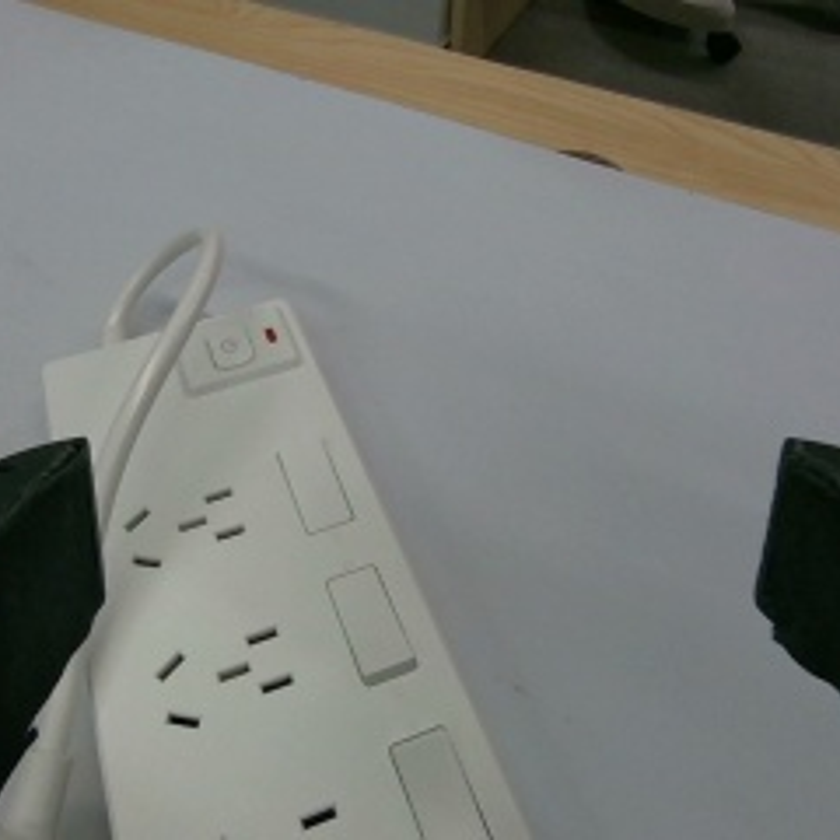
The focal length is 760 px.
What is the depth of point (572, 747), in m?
0.195
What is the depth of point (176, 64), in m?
0.405
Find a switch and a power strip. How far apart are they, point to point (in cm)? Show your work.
Switch: pixel (383, 656), depth: about 18.4 cm
Power strip: pixel (285, 715), depth: about 17.8 cm
Offset in the image plane: about 2.6 cm
Depth offset = 18.4 - 17.8 = 0.6 cm
Straight-line distance = sqrt(offset in the image plane^2 + depth offset^2) = sqrt(2.6^2 + 0.6^2) = 2.7 cm
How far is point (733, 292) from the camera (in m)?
0.292
